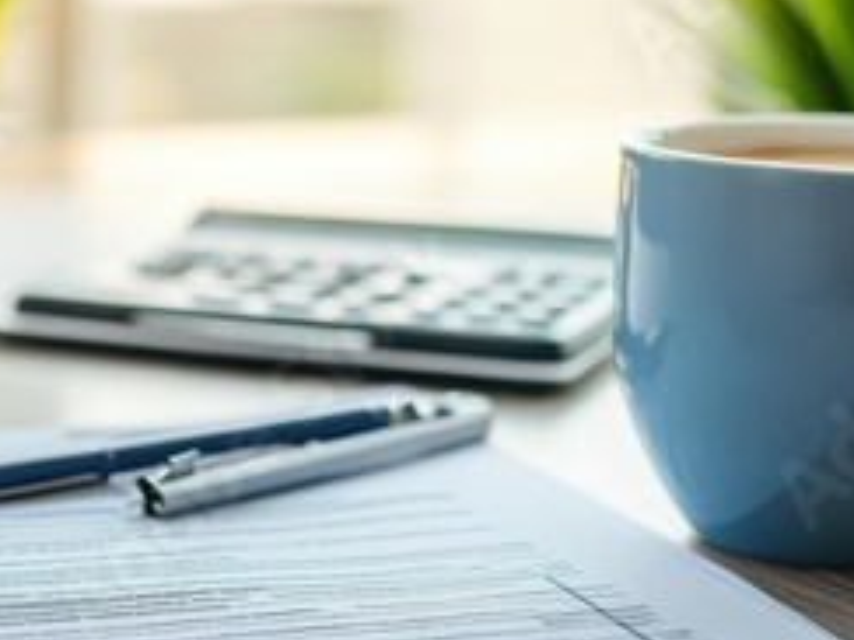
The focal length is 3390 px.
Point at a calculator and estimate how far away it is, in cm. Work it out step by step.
Pixel: (348, 295)
Opposite edges: (19, 295), (607, 302)
Apparent size = √((607 - 19)² + (302 - 295)²) = 588 px
True size ≈ 14.9 cm
Distance from the camera = focal length · true size / apparent size = 3390 · 14.9 / 588 = 85.9 cm
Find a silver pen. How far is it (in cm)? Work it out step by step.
Pixel: (313, 459)
Opposite edges: (141, 498), (491, 414)
Apparent size = √((491 - 141)² + (498 - 414)²) = 360 px
True size ≈ 7.7 cm
Distance from the camera = focal length · true size / apparent size = 3390 · 7.7 / 360 = 72.5 cm
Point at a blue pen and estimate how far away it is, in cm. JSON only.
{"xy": [106, 463], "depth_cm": 72.9}
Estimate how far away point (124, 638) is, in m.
0.638
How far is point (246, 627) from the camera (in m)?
0.645
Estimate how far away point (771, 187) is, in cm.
67.3
